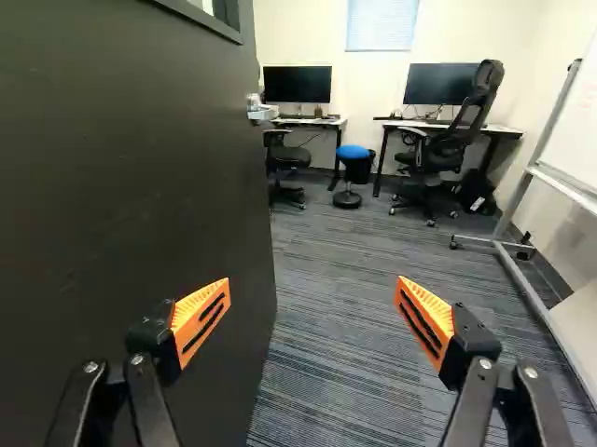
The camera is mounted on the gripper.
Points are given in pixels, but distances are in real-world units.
From point 335,233 to point 500,59 it is 2356 millimeters.
In this image, the depth of point 75,61 is roughly 165 millimeters.
Point 159,185 sits 269 millimeters from the camera.
Seen from the camera, point 500,59 lies further off than point 143,50 by about 1872 millimeters.
In the real scene, point 159,185 and point 75,61 are separated by 128 millimeters, point to point.
From the viewpoint of this photo, point 335,233 is 1956 millimeters away.
Straight-line distance, point 75,205 to point 134,365: 160 millimeters.
